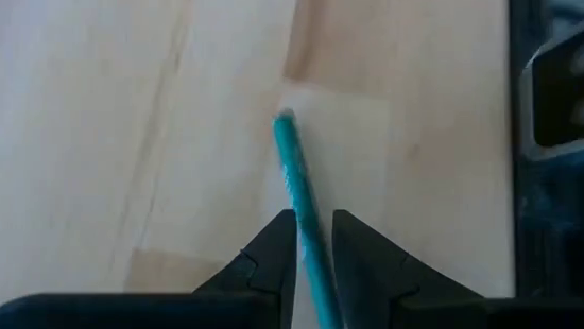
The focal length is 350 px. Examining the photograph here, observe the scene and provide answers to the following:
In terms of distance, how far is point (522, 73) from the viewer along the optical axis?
0.155 meters

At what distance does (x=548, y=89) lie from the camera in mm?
151

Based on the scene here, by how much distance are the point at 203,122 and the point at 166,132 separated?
0.014 metres

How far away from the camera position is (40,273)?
0.107 metres

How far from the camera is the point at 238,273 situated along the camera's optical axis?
0.066 metres

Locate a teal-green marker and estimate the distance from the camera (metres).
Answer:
(301, 191), 0.123 metres

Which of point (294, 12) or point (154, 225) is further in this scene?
point (294, 12)

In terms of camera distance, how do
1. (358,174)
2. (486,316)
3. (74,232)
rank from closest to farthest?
(486,316), (74,232), (358,174)

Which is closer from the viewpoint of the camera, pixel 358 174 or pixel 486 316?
pixel 486 316

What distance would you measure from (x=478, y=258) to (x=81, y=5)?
0.597 feet

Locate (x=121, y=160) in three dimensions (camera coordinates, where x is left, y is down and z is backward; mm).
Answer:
(60, -1, -120)

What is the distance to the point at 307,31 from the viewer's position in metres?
0.145

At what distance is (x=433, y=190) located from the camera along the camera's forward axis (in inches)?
5.32

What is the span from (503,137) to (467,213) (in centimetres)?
3.9

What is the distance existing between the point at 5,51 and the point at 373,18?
0.145 m

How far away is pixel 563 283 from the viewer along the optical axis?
0.428ft

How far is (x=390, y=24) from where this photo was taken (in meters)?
0.153

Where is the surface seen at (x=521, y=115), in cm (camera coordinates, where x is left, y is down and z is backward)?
(-10.0, -2.1, -14.9)
